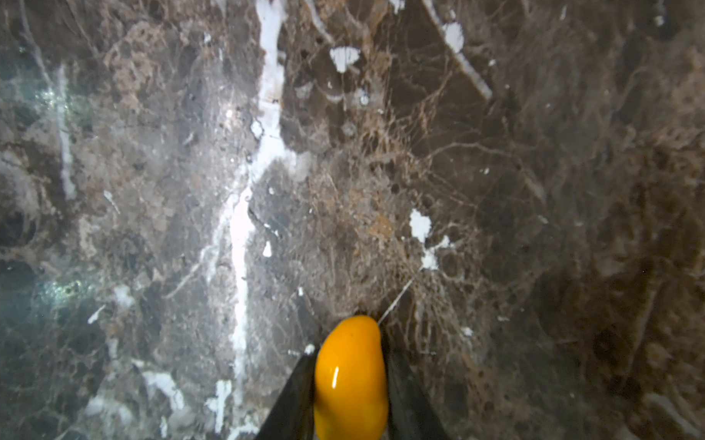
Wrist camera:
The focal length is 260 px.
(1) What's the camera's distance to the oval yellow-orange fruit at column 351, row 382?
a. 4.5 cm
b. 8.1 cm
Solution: b
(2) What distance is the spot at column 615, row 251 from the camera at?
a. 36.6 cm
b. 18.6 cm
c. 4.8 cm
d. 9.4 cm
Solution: d
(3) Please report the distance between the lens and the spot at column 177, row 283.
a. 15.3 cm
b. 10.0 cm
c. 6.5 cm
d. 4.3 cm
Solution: b
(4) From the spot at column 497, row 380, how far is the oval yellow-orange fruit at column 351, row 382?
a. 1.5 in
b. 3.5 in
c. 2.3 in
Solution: c
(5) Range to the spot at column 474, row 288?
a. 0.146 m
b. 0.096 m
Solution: b
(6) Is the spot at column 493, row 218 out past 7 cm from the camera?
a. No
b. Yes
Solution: b
